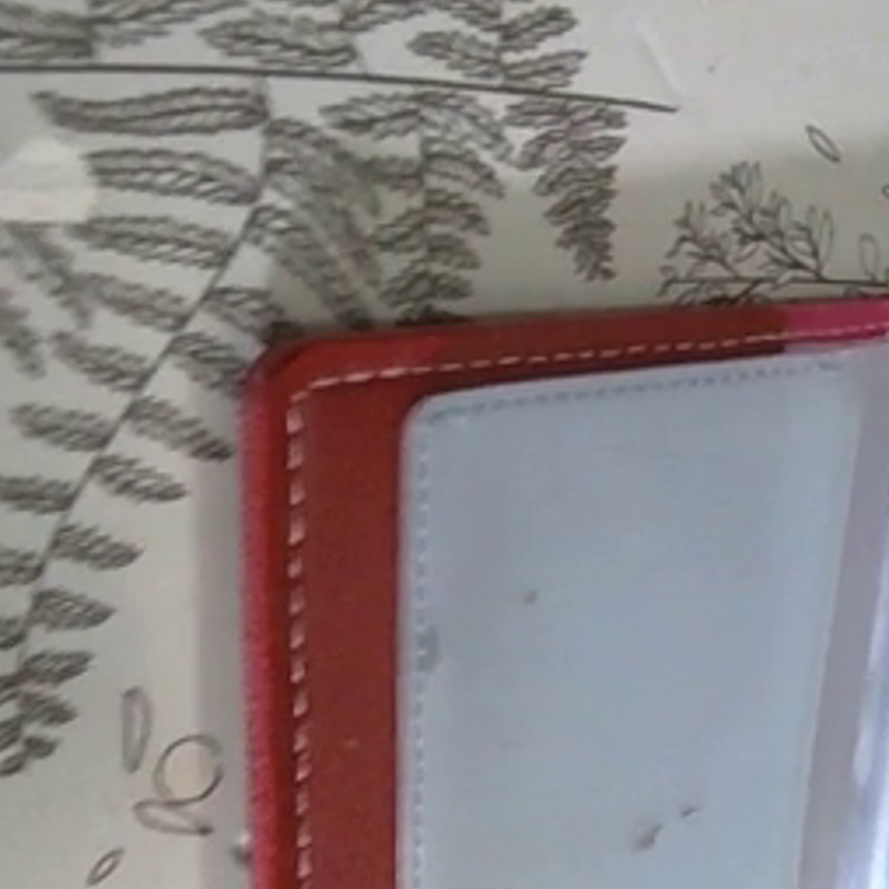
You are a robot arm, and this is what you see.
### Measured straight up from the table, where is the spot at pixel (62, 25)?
It's 0.0 centimetres up.

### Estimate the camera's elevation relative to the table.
It's 9.5 centimetres up.

